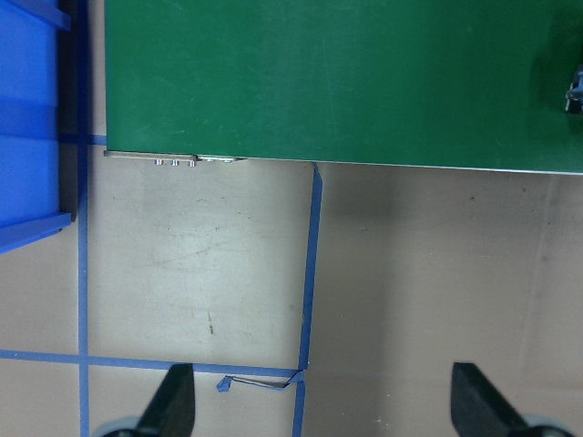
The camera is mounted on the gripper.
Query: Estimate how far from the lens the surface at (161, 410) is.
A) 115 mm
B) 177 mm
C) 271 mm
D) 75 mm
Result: A
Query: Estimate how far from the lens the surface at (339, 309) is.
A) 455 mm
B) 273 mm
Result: A
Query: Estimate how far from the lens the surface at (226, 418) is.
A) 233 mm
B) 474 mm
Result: B
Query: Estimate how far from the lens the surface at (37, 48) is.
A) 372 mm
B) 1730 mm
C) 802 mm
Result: A
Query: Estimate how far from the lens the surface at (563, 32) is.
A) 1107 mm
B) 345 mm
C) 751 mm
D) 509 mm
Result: B
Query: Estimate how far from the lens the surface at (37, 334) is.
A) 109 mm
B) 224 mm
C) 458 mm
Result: C
